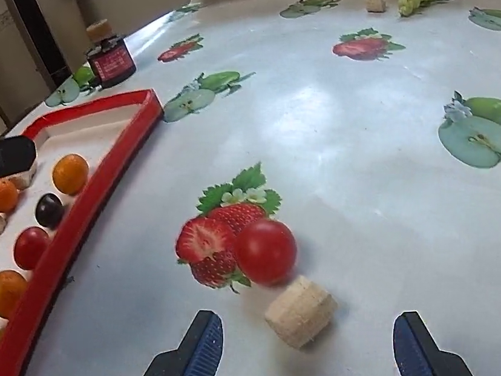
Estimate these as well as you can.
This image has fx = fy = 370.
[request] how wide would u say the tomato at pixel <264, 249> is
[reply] 3.1 centimeters or so.
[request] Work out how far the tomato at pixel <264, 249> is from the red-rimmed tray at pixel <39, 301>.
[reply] Somewhere around 15.6 centimeters.
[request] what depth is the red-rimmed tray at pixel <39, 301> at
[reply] It's 19.0 centimeters away.
